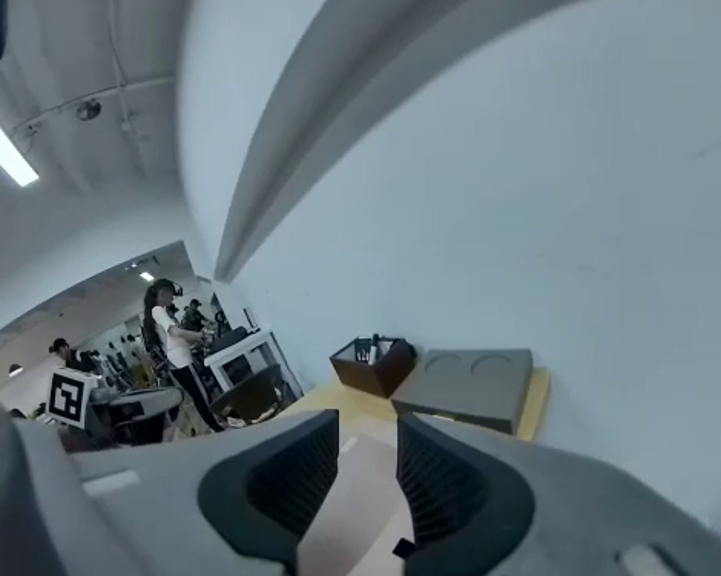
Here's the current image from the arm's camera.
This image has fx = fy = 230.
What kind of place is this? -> A large indoor workspace with white walls
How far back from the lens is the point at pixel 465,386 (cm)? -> I'd say 38.3 centimeters.
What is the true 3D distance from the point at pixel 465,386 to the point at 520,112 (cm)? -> ~47.4 centimeters
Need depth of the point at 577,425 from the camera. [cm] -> Approximately 33.5 centimeters.
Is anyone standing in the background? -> Yes, a person with long dark hair and a white top is standing there.
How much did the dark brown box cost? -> I can't tell its price from the photo.
